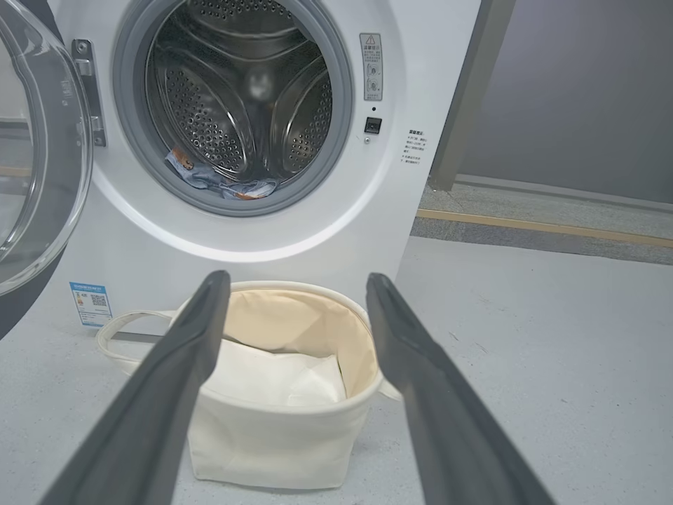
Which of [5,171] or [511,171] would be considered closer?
[5,171]

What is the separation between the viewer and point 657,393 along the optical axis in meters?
0.796

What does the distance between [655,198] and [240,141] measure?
2.032m

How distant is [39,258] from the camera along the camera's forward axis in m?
0.301

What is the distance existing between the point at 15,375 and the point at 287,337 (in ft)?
1.628

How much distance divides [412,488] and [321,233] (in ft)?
1.371

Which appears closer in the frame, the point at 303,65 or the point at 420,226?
the point at 303,65

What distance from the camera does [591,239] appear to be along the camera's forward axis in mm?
1342

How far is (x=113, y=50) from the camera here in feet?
1.345

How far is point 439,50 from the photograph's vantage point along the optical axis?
1.426ft

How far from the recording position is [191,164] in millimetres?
557

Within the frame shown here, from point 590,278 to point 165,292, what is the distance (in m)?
1.342

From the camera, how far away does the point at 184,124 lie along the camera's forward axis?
0.795 m

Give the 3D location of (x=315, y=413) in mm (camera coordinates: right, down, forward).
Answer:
(-24, 181, 386)

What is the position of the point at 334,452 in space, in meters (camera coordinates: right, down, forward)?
(-0.002, 0.257, 0.445)

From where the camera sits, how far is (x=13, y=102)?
1.003 feet

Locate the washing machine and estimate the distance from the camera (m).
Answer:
[297, 239], 0.578 m

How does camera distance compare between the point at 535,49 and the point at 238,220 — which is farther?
the point at 535,49
